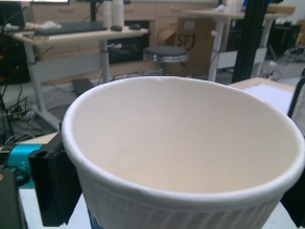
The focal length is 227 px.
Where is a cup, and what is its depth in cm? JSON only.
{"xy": [182, 157], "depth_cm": 10.6}
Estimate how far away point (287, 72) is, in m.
2.973
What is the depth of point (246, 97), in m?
0.089
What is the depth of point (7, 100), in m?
2.072
